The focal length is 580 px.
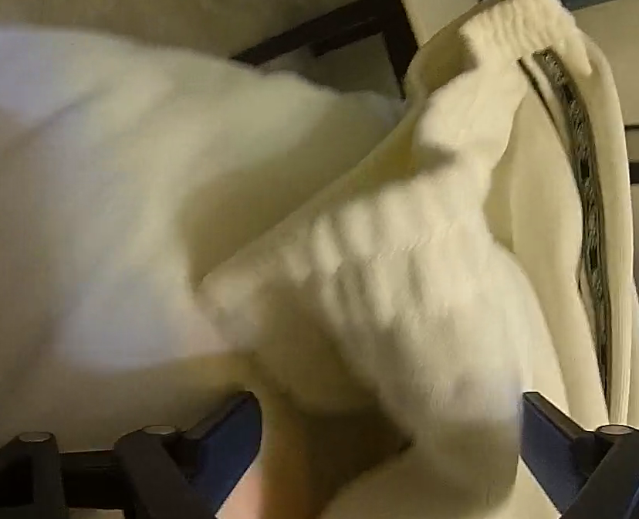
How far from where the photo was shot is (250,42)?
4.095 ft

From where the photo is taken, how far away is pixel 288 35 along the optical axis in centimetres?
109.2

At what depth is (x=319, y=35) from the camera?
1062mm

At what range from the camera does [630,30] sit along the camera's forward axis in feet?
4.893

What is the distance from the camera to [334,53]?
145.8 cm
